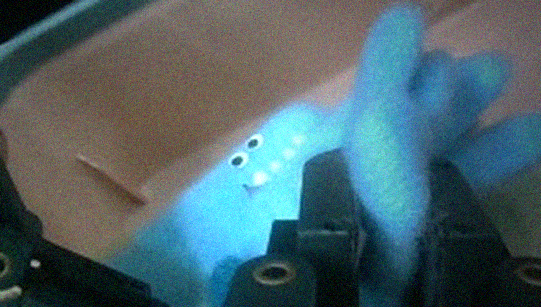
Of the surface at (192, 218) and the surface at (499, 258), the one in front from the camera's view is the surface at (499, 258).
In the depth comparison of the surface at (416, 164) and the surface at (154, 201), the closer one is the surface at (416, 164).
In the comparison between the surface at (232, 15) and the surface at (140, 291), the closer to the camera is the surface at (140, 291).
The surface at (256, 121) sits 237 millimeters from the camera.
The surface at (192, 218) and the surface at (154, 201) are 127 millimeters apart.
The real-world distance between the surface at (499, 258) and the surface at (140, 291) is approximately 62 millimeters.
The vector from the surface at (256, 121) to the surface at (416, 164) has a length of 152 millimeters.
